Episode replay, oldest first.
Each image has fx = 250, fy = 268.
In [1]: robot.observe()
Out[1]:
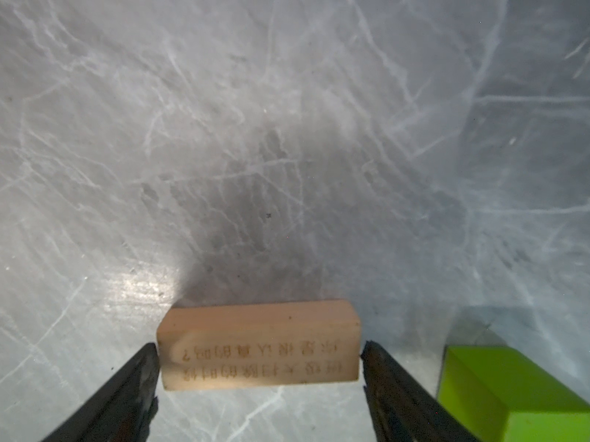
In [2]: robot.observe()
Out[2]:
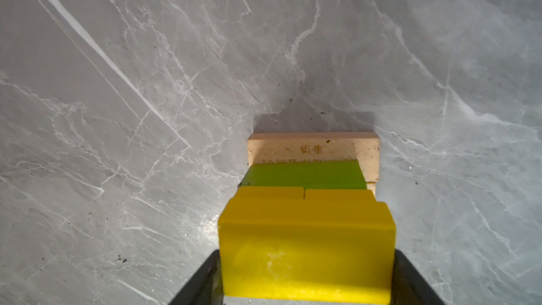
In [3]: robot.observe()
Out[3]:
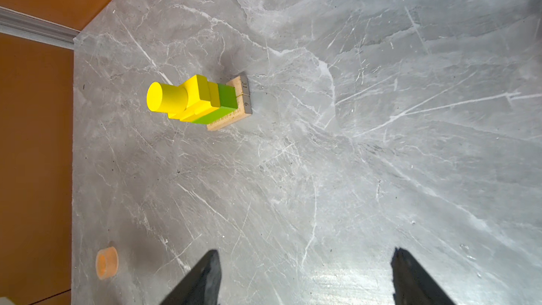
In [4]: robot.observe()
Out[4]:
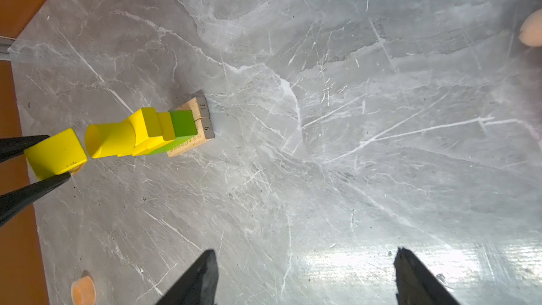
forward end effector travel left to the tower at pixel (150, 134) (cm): 15.8
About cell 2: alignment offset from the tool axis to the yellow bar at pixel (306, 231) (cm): 0.1 right, 1.7 up
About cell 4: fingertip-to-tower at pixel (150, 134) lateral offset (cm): 15.3 left
